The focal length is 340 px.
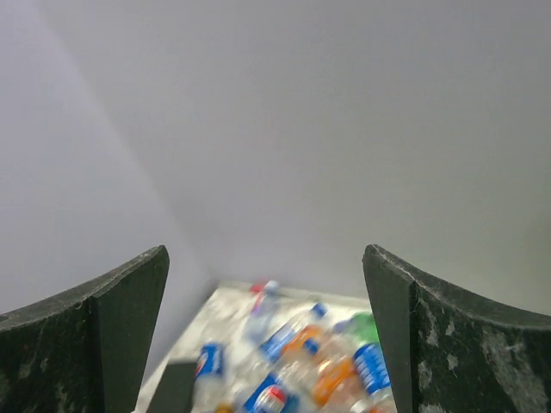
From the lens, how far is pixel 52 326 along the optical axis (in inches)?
2.89

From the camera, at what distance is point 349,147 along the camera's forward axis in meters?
0.593

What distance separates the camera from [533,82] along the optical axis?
0.419 metres

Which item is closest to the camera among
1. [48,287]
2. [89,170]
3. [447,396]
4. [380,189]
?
[447,396]

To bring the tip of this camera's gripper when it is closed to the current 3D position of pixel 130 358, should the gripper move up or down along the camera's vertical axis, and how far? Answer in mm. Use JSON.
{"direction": "down", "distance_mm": 30}

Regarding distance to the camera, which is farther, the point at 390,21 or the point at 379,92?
the point at 379,92

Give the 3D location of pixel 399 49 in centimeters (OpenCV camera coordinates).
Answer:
(16.9, -22.1, 46.4)

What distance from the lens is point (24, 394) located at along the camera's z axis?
67 mm

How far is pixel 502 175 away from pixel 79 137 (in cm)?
84.4

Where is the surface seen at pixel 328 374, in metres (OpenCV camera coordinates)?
(0.091, 0.301, 0.609)

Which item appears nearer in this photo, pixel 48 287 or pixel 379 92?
pixel 379 92

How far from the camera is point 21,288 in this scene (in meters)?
0.663

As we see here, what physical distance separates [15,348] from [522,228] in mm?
648

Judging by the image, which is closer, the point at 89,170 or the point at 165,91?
the point at 165,91

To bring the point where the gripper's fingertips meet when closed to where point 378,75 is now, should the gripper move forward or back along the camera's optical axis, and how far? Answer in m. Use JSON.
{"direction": "forward", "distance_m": 0.349}

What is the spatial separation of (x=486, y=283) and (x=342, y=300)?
0.324 meters

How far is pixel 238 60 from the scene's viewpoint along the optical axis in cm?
58.7

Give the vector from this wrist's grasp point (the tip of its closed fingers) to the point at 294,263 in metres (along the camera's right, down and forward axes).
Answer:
(0.048, 0.119, 0.708)

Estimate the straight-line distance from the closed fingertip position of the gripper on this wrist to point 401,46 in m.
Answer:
0.434

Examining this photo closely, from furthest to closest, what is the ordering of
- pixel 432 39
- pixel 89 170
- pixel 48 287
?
pixel 89 170 > pixel 48 287 > pixel 432 39

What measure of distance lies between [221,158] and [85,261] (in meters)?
0.393

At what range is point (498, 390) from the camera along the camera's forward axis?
62 mm

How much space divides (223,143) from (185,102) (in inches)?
4.48

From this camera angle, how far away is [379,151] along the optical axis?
0.572 meters

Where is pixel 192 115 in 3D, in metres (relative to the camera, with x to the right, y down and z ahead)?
(-0.183, -0.199, 0.718)

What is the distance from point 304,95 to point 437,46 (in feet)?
0.697

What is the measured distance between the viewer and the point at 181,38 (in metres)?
0.613
